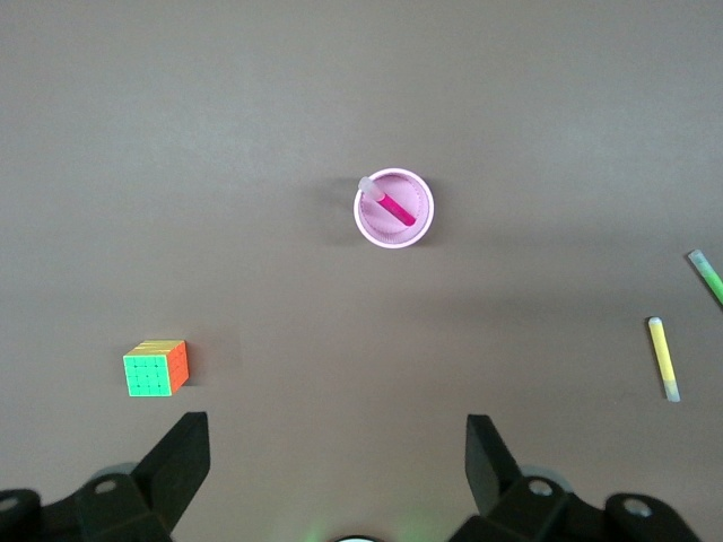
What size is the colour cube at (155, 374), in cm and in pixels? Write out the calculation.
True size ≈ 7.8 cm
Endpoints: (155, 340), (155, 395)
Size in the image = 395 - 340 = 55 px
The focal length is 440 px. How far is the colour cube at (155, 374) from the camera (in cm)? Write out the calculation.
Distance from the camera = focal length · true size / size in the image = 440 · 7.8 / 55 = 62.4 cm
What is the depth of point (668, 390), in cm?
62.2
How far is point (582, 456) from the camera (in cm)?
65.2
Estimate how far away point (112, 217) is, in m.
0.597
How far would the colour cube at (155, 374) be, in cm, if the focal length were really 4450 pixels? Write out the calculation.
Distance from the camera = focal length · true size / size in the image = 4450 · 7.8 / 55 = 631.1 cm
